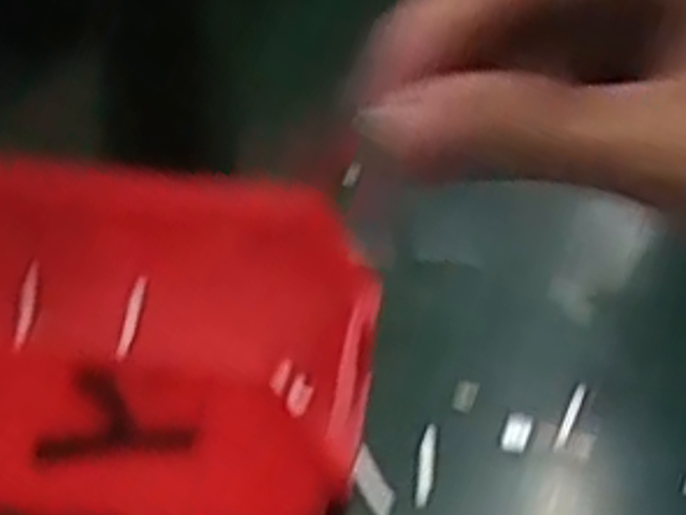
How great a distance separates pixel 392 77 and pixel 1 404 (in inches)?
7.66

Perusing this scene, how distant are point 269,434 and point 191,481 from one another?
32 millimetres

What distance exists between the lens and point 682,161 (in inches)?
8.95

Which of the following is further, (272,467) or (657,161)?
(272,467)

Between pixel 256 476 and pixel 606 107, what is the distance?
185 mm

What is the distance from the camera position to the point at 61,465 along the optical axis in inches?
15.31

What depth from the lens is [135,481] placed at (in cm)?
38.9

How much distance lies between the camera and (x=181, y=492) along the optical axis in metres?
0.388

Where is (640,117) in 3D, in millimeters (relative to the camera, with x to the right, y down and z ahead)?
(53, -25, 230)

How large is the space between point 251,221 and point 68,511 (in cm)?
11.1

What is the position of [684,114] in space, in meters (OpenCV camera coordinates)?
(0.060, -0.025, 0.227)

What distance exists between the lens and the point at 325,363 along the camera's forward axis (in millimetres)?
450

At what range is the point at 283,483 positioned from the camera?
1.232 ft

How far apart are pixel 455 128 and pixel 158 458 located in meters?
0.190

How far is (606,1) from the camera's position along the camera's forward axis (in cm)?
23.3

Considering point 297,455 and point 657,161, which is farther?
point 297,455

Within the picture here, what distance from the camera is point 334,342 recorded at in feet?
1.469

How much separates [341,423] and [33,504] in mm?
110

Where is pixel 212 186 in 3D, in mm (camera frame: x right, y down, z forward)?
(-44, -24, 442)

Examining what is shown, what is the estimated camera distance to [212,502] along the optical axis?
1.269 feet
